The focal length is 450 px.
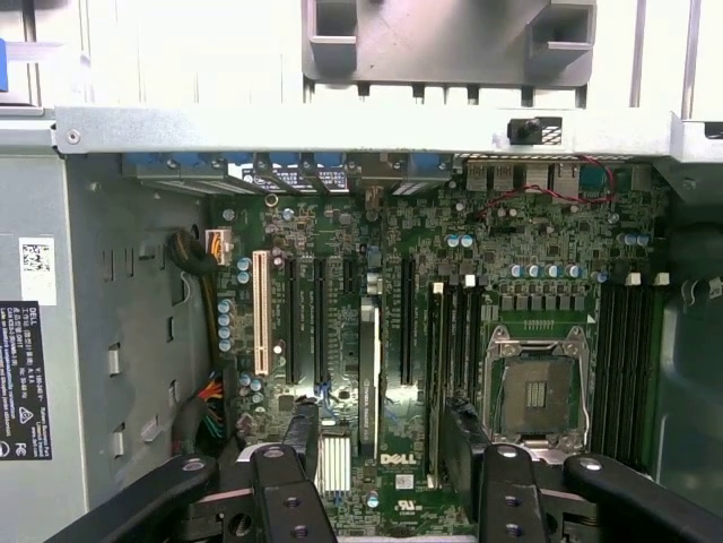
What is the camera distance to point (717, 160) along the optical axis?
0.176 m

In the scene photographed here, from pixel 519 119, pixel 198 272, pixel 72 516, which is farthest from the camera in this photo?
pixel 198 272

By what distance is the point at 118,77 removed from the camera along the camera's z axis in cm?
32.4

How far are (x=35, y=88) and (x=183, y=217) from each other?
0.173 m

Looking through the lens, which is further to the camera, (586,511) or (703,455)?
(703,455)

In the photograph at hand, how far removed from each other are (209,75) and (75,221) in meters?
0.197

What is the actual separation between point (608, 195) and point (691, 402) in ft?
0.493

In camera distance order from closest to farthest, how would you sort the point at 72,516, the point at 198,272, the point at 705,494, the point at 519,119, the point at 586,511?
the point at 586,511 < the point at 519,119 < the point at 72,516 < the point at 198,272 < the point at 705,494

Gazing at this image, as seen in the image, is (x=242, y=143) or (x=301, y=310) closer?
(x=242, y=143)

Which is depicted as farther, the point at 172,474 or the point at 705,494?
the point at 705,494

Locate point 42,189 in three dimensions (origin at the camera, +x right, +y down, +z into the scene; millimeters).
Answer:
(-119, -32, 164)

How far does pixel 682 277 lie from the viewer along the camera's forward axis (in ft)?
0.988

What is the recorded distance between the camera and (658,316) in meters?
0.319

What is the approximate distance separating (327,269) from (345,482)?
0.158 meters

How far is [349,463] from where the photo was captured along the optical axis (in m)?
0.326

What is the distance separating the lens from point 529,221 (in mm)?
311

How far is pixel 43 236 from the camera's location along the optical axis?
0.545 ft

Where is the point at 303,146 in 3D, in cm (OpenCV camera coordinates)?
(-2.1, -4.7, 16.1)

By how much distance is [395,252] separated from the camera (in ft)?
1.029

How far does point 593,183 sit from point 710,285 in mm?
96

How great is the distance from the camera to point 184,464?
3.79 inches

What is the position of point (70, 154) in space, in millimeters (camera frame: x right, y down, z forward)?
(-109, -46, 166)

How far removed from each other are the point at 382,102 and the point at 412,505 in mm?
299
